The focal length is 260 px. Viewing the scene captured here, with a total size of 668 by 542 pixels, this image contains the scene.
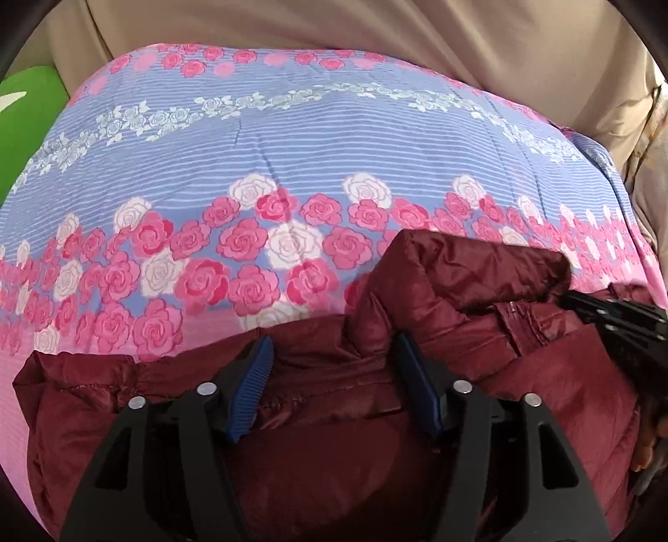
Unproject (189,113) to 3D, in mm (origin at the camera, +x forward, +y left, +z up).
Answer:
(213, 163, 180)

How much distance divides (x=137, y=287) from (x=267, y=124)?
182 millimetres

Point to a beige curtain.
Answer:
(376,37)

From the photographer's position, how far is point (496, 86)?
1.011ft

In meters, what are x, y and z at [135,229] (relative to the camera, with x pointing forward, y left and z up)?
(0.148, 0.149, 0.032)

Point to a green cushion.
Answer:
(26, 113)

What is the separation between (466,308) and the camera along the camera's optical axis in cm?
11.6

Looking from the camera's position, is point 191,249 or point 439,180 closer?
point 191,249

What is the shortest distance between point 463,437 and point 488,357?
59 mm

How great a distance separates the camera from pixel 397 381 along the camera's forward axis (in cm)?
9.5

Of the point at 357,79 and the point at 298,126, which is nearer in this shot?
the point at 298,126

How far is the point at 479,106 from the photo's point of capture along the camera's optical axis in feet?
0.886

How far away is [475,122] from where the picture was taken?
0.242 meters

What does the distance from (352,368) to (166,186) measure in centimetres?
19.6

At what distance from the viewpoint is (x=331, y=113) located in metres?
0.218

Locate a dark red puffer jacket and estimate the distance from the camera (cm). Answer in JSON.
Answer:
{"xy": [492, 316], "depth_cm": 10.7}

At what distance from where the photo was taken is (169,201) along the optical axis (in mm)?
164

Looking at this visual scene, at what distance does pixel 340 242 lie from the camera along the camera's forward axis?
0.167 metres

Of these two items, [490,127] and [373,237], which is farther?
[490,127]

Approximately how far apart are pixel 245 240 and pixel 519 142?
392 millimetres
